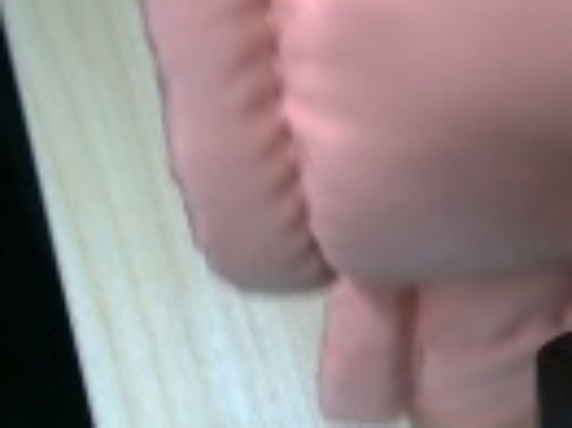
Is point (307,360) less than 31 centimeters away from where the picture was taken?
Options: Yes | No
Yes
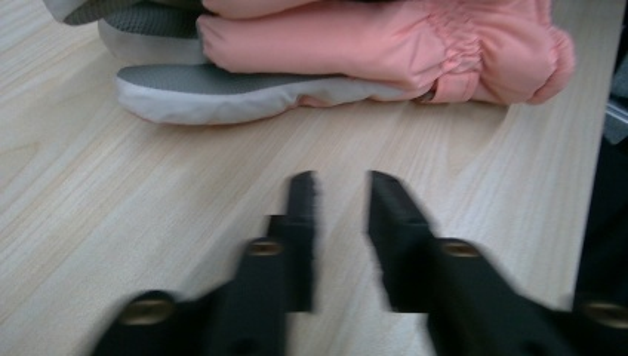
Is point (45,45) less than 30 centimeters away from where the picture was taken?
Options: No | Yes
Yes
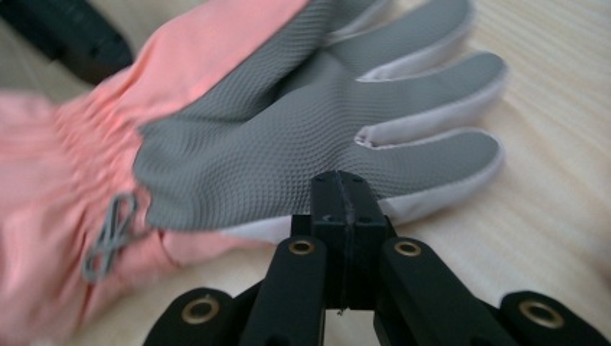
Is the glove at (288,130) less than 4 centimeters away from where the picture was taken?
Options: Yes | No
No
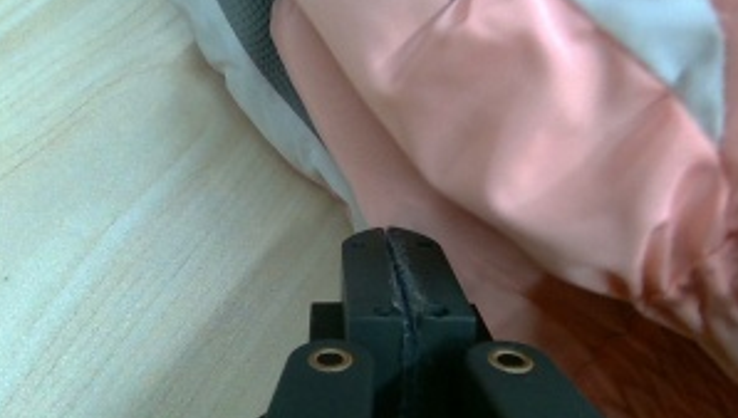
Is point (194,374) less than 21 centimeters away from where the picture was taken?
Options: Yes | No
Yes
